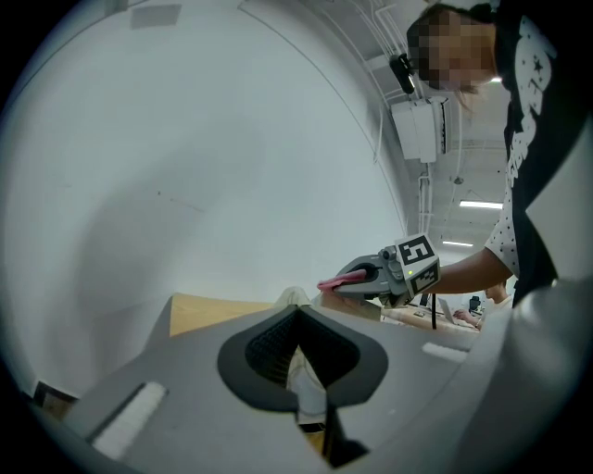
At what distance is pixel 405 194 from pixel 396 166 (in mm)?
1001

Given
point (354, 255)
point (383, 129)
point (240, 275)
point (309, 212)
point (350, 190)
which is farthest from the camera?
point (383, 129)

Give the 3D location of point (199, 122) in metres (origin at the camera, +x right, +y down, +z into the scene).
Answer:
(-0.290, -0.343, 0.300)

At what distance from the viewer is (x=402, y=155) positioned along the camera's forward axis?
6.083 ft

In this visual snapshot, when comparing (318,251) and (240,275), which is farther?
(318,251)

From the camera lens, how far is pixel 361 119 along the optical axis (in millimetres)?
995

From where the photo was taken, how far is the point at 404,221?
274.1 cm

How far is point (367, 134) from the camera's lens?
1074mm

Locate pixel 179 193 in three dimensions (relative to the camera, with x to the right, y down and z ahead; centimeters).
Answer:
(-31.5, -11.5, 30.5)

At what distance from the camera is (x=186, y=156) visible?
0.986ft

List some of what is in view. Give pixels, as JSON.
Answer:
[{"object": "pale fabric", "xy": [307, 374]}]

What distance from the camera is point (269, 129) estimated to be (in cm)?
45.9

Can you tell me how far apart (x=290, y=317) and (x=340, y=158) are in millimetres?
926

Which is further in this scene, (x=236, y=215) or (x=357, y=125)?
(x=357, y=125)

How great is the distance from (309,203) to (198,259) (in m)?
0.501

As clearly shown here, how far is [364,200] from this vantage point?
1068 millimetres

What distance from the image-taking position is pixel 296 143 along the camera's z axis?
1.811 feet

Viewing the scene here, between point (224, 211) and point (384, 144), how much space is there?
7.095ft
